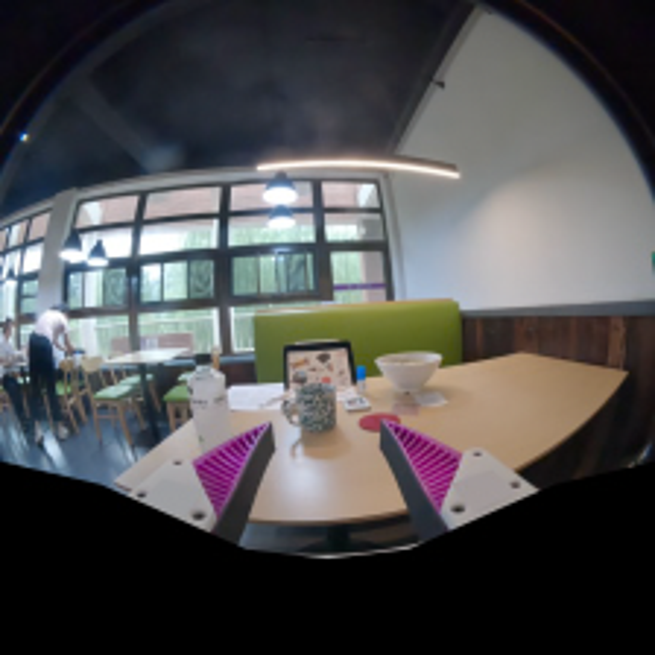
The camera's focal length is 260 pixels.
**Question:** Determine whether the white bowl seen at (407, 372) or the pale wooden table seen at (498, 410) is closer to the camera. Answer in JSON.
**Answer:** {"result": "pale wooden table"}

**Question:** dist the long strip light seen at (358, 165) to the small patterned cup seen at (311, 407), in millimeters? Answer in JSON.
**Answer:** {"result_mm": 1335}

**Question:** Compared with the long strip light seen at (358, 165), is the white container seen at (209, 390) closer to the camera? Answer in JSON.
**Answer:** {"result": true}

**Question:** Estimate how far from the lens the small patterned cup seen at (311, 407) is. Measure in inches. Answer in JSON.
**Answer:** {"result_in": 19.1}

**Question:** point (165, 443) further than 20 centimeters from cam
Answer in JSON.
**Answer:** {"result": true}

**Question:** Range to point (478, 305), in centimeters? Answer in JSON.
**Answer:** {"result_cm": 175.9}

